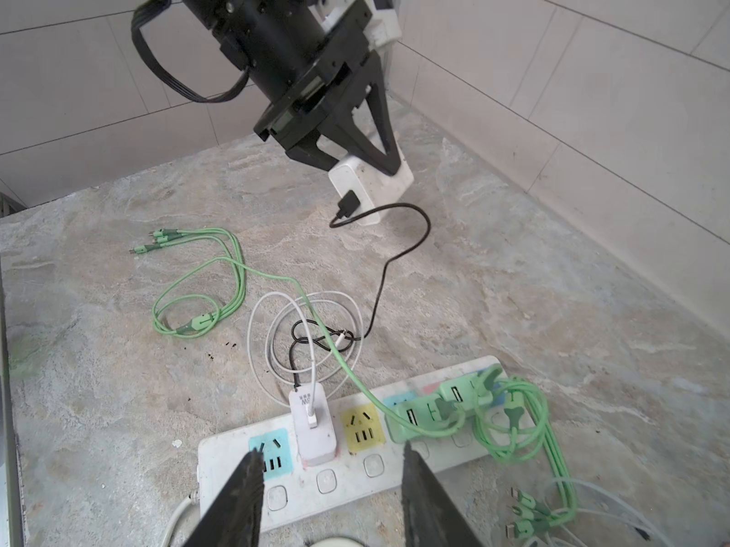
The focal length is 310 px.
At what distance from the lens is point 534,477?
11.74 inches

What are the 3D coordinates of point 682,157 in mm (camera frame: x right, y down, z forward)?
(365, -125, 415)

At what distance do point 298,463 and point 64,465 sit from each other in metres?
0.224

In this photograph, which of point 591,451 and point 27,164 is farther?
point 27,164

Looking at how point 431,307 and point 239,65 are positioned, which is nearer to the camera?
point 239,65

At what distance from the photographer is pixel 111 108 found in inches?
18.17

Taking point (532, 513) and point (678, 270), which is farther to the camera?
point (678, 270)

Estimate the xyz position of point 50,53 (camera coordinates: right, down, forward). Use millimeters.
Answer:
(-425, -280, 389)

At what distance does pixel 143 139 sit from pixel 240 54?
1.451 feet

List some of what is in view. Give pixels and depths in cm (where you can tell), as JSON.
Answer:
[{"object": "free yellow socket", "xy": [363, 429], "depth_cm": 27.4}, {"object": "black cable", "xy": [429, 224]}, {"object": "green adapter", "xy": [430, 409], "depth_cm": 24.2}, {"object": "seated white adapter", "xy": [312, 426], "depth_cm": 21.8}, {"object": "free blue socket", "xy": [270, 450]}]

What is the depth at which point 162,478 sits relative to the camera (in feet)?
0.825

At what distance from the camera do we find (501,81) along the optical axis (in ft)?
1.777

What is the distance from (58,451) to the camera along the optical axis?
0.250 metres

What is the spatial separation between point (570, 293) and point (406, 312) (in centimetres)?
22.0

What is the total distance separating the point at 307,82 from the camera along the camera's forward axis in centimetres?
19.9

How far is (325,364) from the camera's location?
33.3 centimetres

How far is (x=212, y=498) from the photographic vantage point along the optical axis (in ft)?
0.741

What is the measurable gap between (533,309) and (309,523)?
1.116 ft
